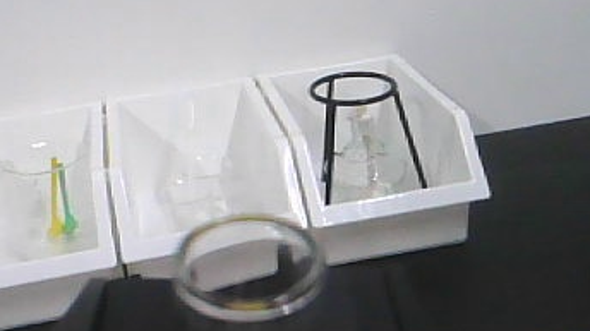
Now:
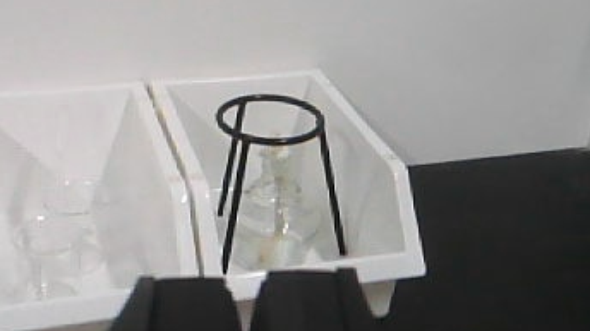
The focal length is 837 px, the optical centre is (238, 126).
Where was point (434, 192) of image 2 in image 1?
[511, 150]
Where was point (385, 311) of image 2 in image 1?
[463, 235]
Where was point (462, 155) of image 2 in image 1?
[536, 120]
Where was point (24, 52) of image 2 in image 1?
[157, 61]
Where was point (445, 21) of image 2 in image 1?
[502, 3]
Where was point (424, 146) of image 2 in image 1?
[495, 114]
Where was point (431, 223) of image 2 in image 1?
[507, 173]
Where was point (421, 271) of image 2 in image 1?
[486, 195]
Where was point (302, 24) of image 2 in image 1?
[378, 17]
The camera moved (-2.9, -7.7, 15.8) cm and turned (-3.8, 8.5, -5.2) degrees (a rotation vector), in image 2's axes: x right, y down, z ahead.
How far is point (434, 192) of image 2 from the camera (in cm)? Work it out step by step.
Match in image 1: (511, 150)
Lens distortion: small
Without the rotation = (511, 150) rotated by (3.8, -8.5, 5.2) degrees = (378, 113)
Parallax in y = 113 - 192 = -79 px
Pixels from centre = 113 - 126 = -13 px
Depth = (focal length × move down - pixels from centre × move ahead) / parallax = (837 × (-7.7) - (-13) × 15.8) / (-79) = (-6444.9 - (-205.4)) / (-79) = -6239.5 / (-79) = 79.0 cm
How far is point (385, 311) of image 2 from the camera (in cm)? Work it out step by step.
Match in image 1: (463, 235)
Lens distortion: small
Without the rotation = (463, 235) rotated by (3.8, -8.5, 5.2) degrees = (325, 190)
Parallax in y = 190 - 311 = -121 px
Pixels from centre = 190 - 126 = 64 px
Depth = (focal length × move down - pixels from centre × move ahead) / parallax = (837 × (-7.7) - 64 × 15.8) / (-121) = (-6444.9 - 1011.2) / (-121) = -7456.1 / (-121) = 61.6 cm
